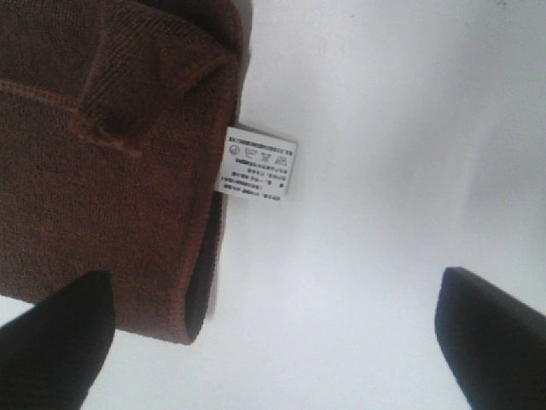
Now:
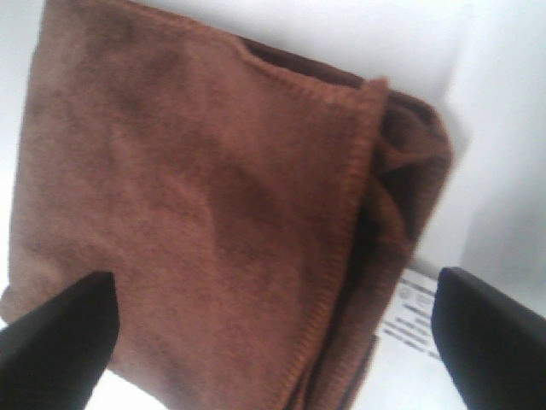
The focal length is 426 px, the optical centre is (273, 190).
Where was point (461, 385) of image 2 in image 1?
on the gripper
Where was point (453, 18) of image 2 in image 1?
out of view
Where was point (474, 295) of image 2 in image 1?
on the gripper
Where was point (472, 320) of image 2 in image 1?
on the gripper
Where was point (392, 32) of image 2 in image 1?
out of view
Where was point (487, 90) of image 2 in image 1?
out of view
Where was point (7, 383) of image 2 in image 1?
on the gripper
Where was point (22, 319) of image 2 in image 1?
on the gripper
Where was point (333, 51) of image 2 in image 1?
out of view
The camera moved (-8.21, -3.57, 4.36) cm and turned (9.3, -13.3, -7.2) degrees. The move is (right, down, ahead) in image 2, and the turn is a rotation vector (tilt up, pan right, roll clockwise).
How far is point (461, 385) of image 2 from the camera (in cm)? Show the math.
Same point in image 1: it moves with the camera, so can't triangulate
Depth ~ 10.7 cm
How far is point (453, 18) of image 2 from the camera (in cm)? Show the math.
Same point in image 1: out of view, so can't triangulate
Depth ~ 13.1 cm
